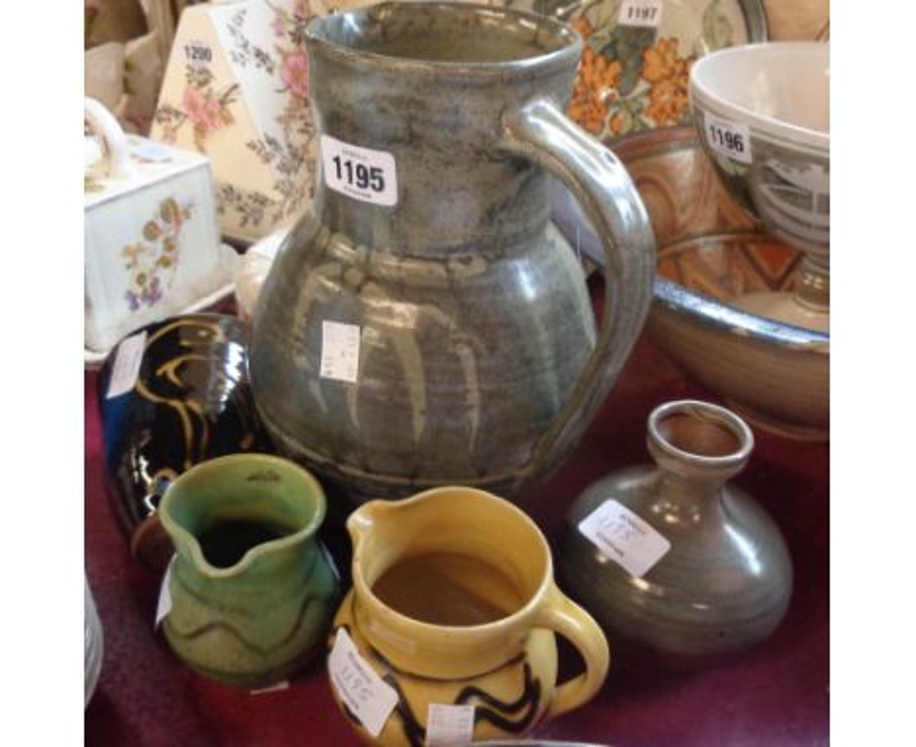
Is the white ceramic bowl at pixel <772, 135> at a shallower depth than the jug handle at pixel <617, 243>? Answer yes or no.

no

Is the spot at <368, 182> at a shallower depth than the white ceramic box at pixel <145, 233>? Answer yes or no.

yes

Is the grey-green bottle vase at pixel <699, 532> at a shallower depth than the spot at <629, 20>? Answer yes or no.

yes

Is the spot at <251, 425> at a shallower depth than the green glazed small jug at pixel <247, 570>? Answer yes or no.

no

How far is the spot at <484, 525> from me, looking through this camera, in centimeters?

62.4 centimeters

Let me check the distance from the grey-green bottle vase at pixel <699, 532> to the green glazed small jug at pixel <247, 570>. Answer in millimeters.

209 millimeters

